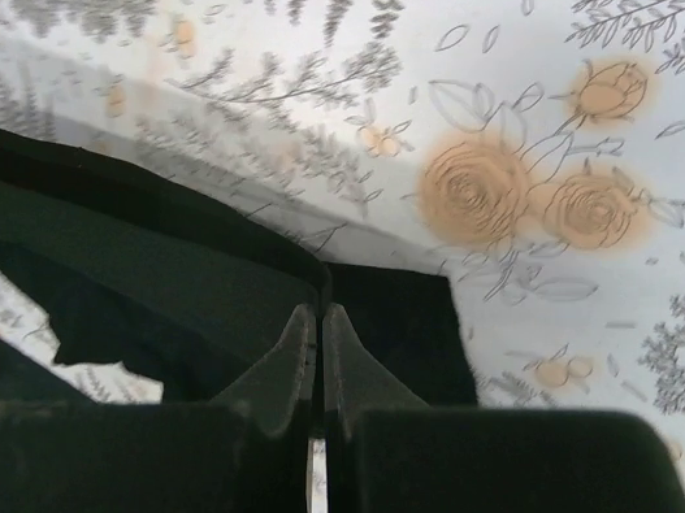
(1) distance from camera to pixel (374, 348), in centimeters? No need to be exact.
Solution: 23 centimeters
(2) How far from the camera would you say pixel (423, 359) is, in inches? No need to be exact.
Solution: 9 inches
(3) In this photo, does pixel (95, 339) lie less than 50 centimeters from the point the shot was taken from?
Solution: Yes
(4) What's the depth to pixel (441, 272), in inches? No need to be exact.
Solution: 8 inches
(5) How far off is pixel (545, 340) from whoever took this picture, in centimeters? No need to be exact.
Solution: 20 centimeters
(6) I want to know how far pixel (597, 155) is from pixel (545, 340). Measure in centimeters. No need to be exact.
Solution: 7 centimeters
